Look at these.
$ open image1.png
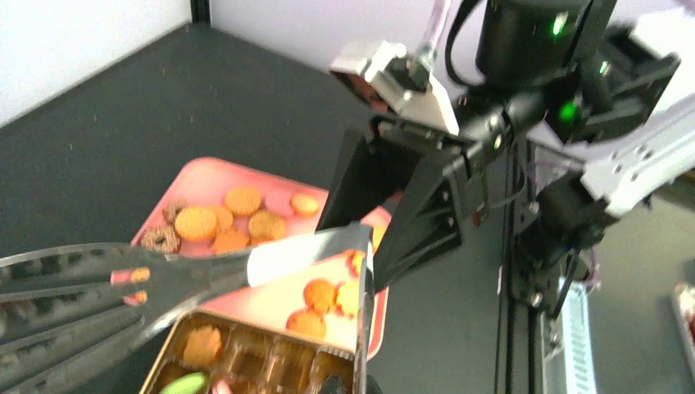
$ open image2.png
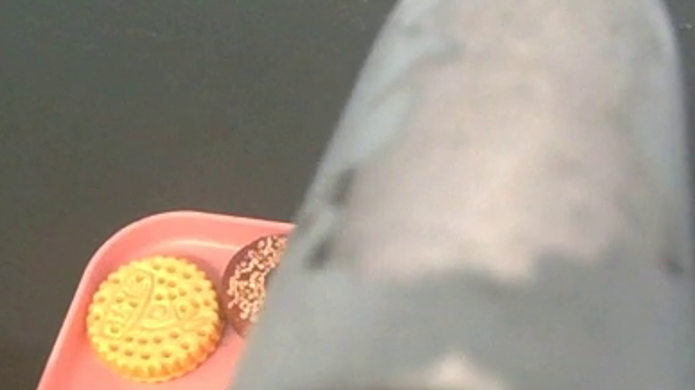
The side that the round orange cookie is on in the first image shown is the left.
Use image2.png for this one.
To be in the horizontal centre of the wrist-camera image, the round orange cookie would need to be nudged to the right.
